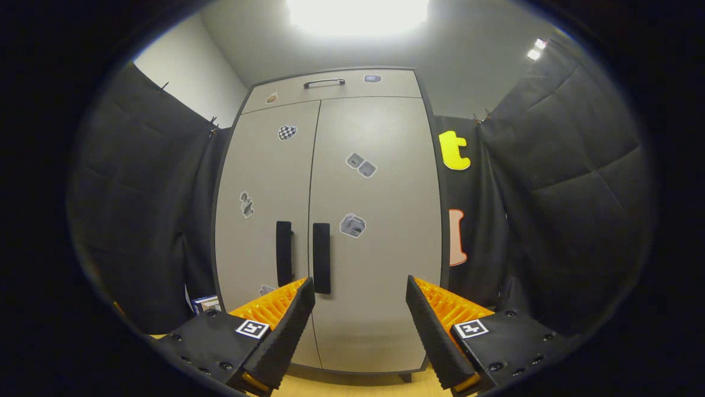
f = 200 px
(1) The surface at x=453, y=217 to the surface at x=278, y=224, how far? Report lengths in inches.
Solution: Around 33.9 in
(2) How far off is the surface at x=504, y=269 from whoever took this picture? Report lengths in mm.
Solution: Around 703 mm
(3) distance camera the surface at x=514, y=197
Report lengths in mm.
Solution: Around 684 mm
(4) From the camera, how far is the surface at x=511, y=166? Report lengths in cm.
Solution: Around 68.2 cm
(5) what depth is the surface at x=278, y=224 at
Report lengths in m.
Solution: Around 0.321 m
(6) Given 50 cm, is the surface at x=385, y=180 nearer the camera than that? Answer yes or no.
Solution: Yes
